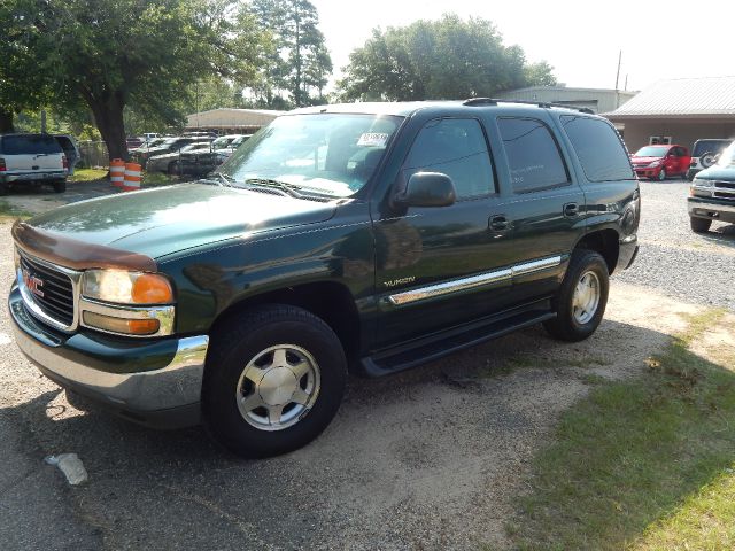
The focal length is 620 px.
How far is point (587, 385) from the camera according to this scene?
443 centimetres

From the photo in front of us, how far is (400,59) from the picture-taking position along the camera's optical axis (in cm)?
5797

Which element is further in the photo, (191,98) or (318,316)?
(191,98)

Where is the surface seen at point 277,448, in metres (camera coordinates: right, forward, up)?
(-0.47, 3.24, -0.90)

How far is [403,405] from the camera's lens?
13.1ft

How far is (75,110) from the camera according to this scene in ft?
72.5

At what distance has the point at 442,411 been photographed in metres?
3.94

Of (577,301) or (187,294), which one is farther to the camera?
(577,301)

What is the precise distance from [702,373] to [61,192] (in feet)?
54.3

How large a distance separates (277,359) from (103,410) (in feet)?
2.77

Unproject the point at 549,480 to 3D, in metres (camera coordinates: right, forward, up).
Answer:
(0.93, 3.16, -1.04)

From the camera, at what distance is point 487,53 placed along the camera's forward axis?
55969mm

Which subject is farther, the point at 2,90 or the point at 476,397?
the point at 2,90

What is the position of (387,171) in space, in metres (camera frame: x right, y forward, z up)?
(0.12, 3.58, 0.60)

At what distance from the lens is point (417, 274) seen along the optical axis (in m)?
3.68

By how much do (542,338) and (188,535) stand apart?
3655 millimetres

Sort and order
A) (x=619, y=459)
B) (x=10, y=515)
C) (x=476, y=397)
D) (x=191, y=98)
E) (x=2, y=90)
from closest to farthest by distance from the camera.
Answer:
(x=10, y=515) → (x=619, y=459) → (x=476, y=397) → (x=2, y=90) → (x=191, y=98)

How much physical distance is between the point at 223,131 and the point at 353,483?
6025 cm

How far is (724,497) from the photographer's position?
3.06 metres

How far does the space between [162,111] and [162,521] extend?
70.7 ft

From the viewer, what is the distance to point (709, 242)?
1050 centimetres

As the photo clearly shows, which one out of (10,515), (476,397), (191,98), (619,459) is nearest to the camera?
(10,515)

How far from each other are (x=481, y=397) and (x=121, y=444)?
2254mm
